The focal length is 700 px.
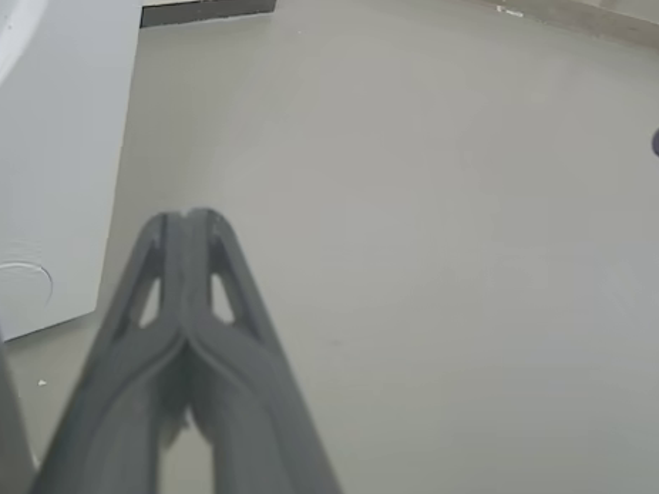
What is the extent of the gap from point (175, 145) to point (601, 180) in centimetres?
72.7

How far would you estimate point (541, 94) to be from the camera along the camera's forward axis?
1431 millimetres

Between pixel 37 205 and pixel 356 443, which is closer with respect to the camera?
pixel 37 205

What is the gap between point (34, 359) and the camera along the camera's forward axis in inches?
25.69

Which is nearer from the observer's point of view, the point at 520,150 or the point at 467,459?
the point at 467,459

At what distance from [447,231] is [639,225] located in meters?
0.355

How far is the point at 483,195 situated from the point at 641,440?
40.7cm

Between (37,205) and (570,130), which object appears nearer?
(37,205)

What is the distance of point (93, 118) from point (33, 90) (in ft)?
0.205

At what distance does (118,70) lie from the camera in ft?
1.649

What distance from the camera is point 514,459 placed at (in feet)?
2.577

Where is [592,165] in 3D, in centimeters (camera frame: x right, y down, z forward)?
(44.9, -14.4, 128.1)

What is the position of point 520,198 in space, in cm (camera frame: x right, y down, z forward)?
(28.9, -7.8, 113.7)

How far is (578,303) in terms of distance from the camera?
3.277 feet

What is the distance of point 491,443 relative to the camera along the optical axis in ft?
2.586

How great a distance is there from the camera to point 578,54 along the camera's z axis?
5.323ft

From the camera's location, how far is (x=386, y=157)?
1.116 metres

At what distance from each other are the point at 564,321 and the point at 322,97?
1.717 ft

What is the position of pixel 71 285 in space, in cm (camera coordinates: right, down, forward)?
(-25.0, 3.8, 65.3)

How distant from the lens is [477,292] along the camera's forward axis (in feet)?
3.134

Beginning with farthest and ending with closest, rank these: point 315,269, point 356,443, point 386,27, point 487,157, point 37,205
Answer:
point 386,27, point 487,157, point 315,269, point 356,443, point 37,205

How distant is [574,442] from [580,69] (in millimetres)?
988

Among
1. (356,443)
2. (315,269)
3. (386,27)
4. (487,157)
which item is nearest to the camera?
(356,443)
